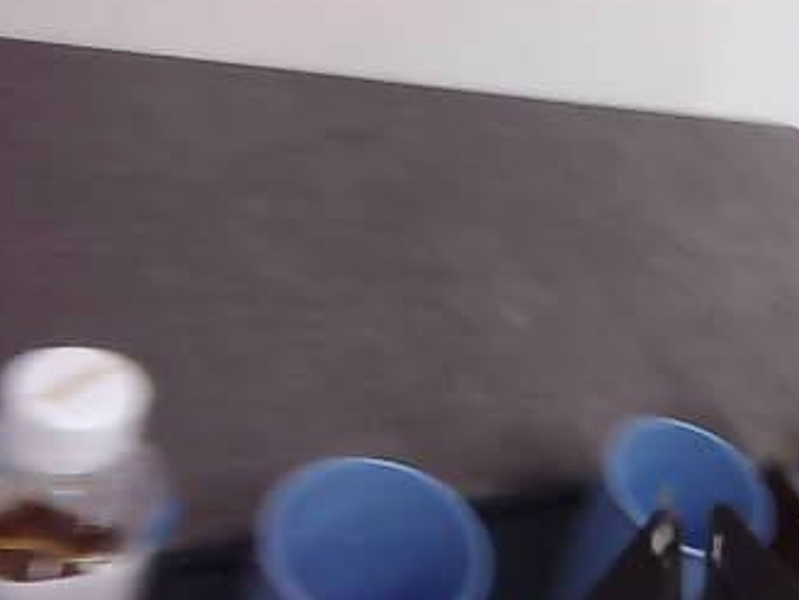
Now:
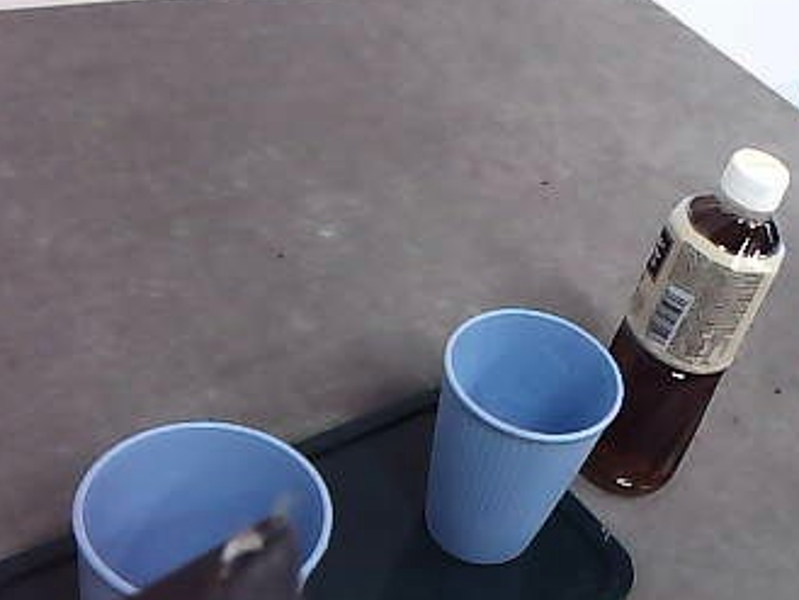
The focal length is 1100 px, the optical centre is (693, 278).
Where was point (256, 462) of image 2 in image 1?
[429, 511]
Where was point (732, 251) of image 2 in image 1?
out of view
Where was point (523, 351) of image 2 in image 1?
[680, 462]
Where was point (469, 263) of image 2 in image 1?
[634, 373]
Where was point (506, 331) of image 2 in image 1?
[666, 440]
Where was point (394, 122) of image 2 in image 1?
[591, 230]
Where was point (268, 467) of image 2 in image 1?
[438, 518]
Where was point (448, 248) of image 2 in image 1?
[617, 355]
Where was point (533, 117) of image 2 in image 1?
[716, 250]
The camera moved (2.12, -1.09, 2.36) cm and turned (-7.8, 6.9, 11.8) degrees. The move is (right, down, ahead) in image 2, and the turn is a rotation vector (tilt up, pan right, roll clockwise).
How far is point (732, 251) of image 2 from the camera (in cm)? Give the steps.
Same point in image 1: out of view, so can't triangulate
Depth by eye ~ 53.5 cm
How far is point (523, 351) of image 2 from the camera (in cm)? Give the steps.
Same point in image 1: (680, 462)
Lens distortion: small
Without the rotation = (680, 462) rotated by (7.8, -6.9, -11.8) degrees = (571, 325)
Disparity in x = 571 - 523 = 48 px
Pixels from centre = 571 - 693 = -122 px
Depth = (focal length * move right - pixels from centre * move ahead) / disparity = (1100 * 2.12 - (-122) * 2.36) / 48 = (2332 - (-287.92)) / 48 = 2619.92 / 48 = 54.6 cm
